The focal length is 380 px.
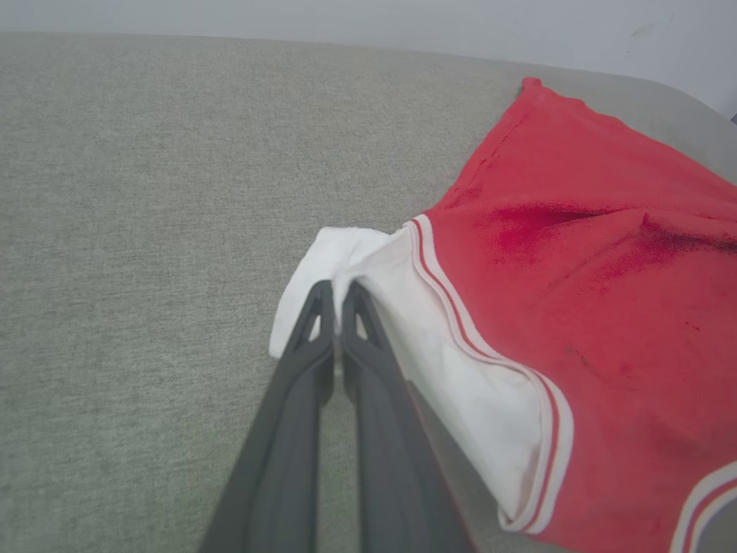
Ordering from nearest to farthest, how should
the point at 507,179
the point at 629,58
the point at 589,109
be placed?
the point at 507,179 < the point at 589,109 < the point at 629,58

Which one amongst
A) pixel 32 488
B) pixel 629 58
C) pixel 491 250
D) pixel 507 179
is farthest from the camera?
pixel 629 58

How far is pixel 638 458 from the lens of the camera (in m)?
0.166

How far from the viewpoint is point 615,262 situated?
24.2 cm

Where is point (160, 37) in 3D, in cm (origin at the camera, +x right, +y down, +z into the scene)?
(-18.9, -21.9, 32.0)

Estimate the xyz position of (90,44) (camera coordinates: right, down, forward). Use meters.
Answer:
(-0.234, -0.195, 0.289)

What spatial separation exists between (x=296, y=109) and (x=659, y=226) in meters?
0.264

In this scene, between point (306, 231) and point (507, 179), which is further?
point (507, 179)

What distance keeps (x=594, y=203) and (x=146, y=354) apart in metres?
0.271

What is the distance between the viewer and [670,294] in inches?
9.37

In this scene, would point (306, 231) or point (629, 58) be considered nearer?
point (306, 231)

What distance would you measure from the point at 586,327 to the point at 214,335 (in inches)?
7.53

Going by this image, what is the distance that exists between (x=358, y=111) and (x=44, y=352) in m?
0.245

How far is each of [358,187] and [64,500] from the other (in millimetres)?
199

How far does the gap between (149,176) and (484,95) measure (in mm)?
298

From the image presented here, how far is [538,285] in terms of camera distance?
21.4 centimetres

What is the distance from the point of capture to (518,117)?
1.072 ft

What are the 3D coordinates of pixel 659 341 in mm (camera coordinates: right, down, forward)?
(164, 37, 215)

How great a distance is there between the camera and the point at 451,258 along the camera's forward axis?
0.199 meters

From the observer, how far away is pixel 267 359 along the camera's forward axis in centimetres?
16.2

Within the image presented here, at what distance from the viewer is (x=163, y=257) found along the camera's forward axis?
0.576 ft

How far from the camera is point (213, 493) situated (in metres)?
0.135

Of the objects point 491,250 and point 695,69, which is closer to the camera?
point 491,250
